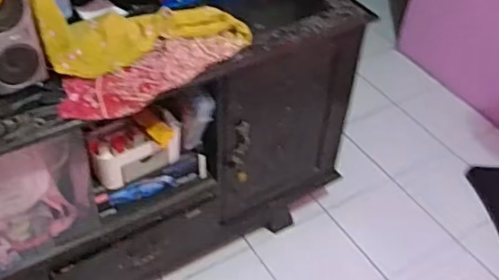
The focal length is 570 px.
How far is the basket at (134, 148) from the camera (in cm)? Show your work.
Endpoints: (91, 165), (180, 130)
True size ≈ 23.2 cm
Apparent size = √((180 - 91)² + (165 - 130)²) = 96 px
Distance = focal length · true size / apparent size = 570 · 23.2 / 96 = 137.8 cm
